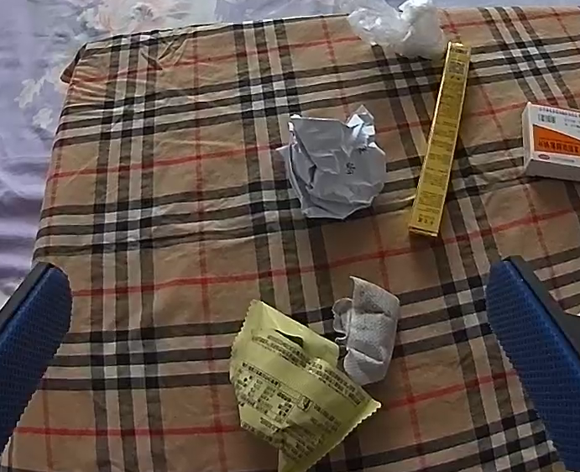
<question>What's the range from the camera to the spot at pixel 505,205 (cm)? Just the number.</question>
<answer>30.7</answer>
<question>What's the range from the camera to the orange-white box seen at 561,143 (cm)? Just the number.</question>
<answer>30.4</answer>
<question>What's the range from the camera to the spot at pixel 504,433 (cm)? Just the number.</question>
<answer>25.6</answer>
